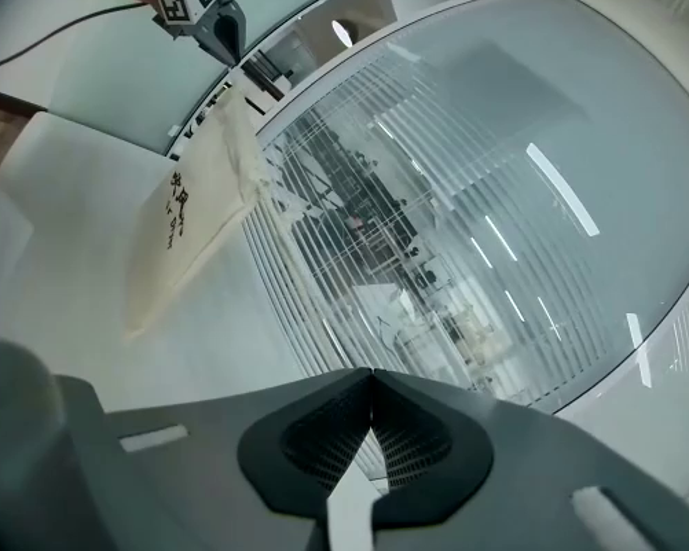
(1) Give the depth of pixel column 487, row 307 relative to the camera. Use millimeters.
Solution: roughly 348 mm
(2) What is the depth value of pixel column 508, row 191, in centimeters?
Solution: roughly 33.0 cm
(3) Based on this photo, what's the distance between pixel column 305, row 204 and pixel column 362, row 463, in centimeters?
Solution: roughly 68.3 cm
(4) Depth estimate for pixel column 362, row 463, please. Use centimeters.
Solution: roughly 41.0 cm
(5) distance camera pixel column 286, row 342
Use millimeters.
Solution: roughly 482 mm
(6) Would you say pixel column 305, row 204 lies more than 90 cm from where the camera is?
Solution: no
